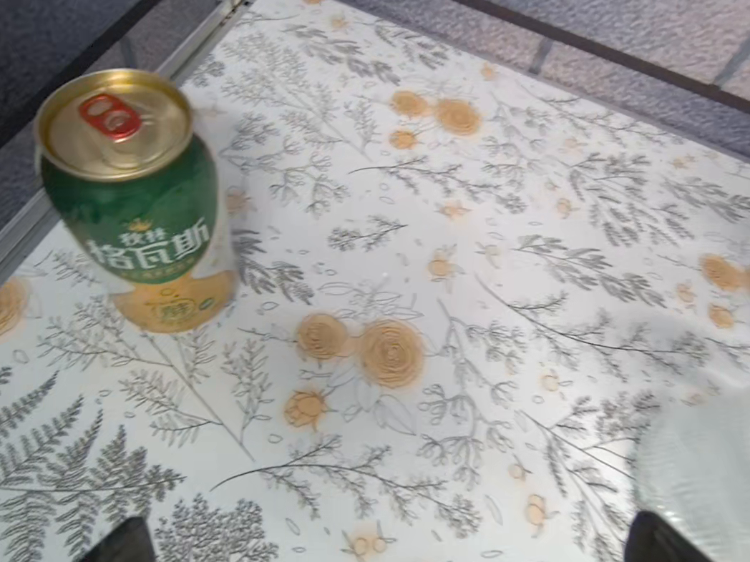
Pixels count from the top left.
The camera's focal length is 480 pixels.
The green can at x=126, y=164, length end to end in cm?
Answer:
approx. 11.6 cm
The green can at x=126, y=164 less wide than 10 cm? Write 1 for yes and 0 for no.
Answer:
1
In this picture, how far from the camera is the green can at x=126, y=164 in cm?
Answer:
approx. 17.3 cm
